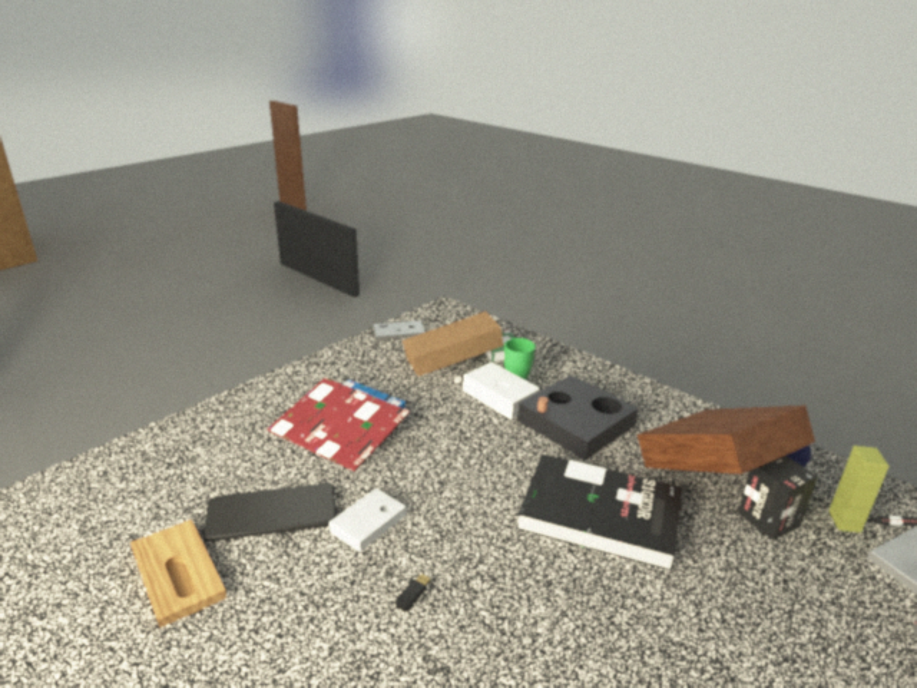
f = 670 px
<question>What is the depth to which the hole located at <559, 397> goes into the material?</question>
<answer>14 mm</answer>
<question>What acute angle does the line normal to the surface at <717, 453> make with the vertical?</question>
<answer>90 degrees</answer>
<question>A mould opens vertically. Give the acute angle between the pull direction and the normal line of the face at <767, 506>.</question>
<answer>90 degrees</answer>
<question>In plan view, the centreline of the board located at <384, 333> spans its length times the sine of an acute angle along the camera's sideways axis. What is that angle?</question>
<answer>77 degrees</answer>
